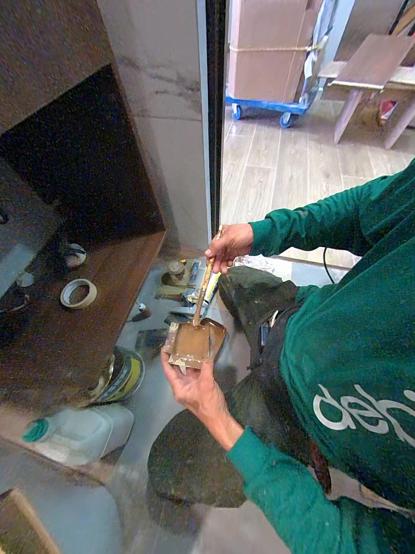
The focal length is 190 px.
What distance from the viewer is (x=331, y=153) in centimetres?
141.7

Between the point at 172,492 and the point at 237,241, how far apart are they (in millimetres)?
561

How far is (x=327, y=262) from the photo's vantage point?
0.889 metres

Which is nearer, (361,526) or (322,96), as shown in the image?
(361,526)

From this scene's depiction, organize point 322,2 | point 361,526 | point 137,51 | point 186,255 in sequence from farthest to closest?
1. point 322,2
2. point 186,255
3. point 137,51
4. point 361,526

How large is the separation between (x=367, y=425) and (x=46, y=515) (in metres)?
0.762

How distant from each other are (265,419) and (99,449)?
413 mm

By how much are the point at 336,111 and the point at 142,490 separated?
9.462 ft

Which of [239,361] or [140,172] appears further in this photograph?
[239,361]

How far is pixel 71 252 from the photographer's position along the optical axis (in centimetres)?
63.0

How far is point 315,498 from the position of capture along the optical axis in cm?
27.0

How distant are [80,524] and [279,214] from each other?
90.9cm

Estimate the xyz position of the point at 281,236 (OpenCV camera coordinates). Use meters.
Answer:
(0.153, -0.083, 0.388)

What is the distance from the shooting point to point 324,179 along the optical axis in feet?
3.929

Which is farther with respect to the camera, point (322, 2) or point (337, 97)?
point (337, 97)

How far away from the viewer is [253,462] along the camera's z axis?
0.330 m

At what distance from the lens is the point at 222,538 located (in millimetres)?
585

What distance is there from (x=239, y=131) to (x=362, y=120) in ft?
3.518

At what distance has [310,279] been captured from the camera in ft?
2.922

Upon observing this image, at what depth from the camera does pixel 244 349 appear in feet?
2.536

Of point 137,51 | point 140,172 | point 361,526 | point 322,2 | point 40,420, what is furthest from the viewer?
point 322,2

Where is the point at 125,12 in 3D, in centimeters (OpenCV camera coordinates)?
(-14.1, -45.3, 32.4)

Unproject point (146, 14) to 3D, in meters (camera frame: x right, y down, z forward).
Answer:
(-0.098, -0.422, 0.304)
